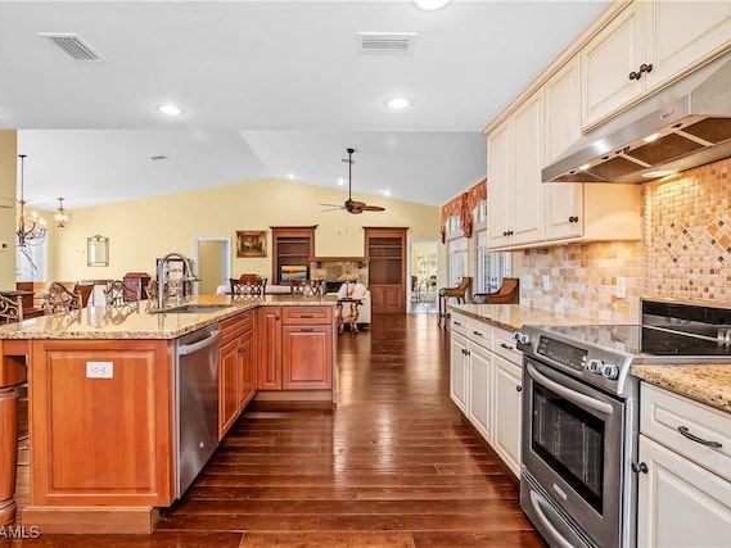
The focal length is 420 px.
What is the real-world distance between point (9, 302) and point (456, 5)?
2733 millimetres

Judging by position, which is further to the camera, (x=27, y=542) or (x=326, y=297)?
(x=326, y=297)

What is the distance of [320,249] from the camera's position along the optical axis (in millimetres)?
11373

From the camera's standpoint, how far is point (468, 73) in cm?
242

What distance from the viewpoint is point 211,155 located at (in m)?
8.53

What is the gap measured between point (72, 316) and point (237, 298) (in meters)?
1.62

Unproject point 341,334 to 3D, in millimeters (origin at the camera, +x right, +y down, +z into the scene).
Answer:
(-450, 1107, 7703)

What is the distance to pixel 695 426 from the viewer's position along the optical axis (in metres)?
1.08

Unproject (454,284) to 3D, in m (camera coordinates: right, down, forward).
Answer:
(2.21, 0.26, 10.52)

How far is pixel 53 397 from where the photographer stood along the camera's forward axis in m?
1.88

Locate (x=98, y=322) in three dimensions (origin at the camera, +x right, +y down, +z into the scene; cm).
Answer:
(-139, 25, 217)

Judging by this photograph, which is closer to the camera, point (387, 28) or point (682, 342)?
point (682, 342)

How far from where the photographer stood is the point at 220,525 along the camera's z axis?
1.92 metres

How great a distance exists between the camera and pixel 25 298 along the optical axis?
5130 millimetres

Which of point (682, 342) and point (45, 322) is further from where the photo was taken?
point (45, 322)

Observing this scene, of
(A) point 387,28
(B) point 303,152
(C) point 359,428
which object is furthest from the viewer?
(B) point 303,152

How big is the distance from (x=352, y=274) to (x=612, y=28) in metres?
9.51

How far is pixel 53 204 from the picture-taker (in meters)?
10.6

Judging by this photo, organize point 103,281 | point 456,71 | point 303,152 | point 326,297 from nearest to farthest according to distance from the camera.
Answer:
1. point 456,71
2. point 326,297
3. point 303,152
4. point 103,281

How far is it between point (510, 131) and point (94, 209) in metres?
11.8

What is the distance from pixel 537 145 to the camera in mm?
2548

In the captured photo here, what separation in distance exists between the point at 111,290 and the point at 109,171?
6153 mm

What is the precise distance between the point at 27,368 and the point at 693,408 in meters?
2.56
